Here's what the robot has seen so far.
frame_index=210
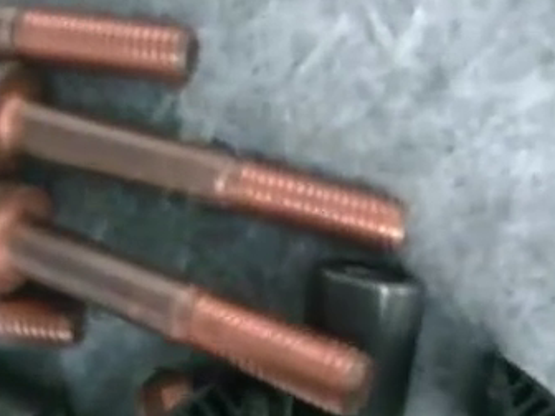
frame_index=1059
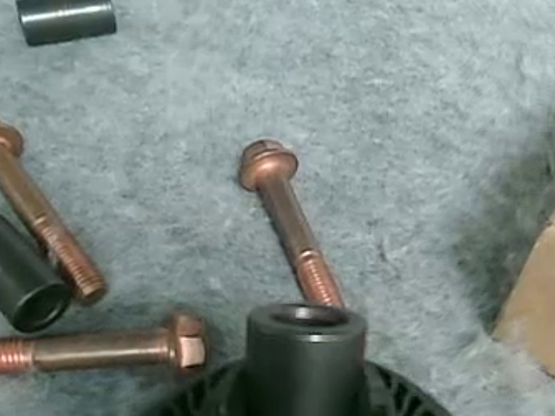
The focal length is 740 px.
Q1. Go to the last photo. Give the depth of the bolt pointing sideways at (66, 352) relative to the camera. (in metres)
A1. 0.198

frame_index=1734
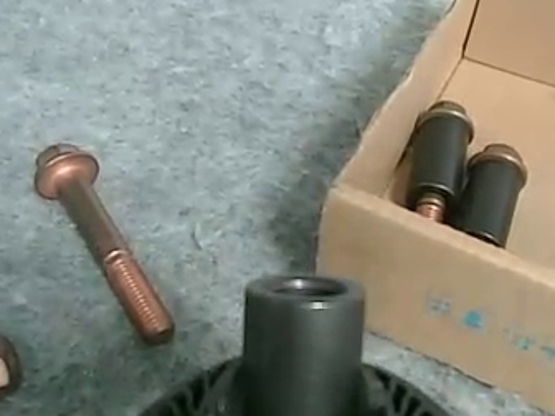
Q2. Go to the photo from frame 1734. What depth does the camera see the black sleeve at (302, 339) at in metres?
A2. 0.113

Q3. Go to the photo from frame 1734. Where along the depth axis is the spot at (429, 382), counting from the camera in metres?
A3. 0.206

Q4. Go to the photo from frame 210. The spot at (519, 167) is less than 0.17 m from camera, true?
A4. Yes.

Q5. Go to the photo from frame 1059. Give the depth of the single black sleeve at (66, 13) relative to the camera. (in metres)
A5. 0.291

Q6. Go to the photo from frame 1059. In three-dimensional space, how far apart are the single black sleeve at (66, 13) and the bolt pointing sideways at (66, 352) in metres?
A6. 0.146

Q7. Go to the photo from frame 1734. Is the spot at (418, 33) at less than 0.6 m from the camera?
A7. Yes.

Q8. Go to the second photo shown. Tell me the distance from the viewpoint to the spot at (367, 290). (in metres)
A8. 0.225

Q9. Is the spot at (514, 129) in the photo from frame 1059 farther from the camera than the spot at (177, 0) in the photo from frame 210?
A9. Yes.

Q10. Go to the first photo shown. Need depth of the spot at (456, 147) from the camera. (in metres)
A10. 0.124

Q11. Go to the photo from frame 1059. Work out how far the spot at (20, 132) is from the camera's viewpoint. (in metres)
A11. 0.264

